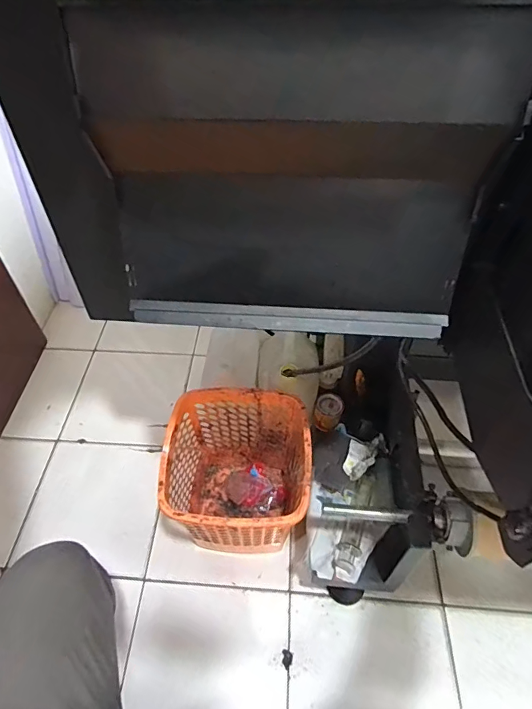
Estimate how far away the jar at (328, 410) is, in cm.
93.9
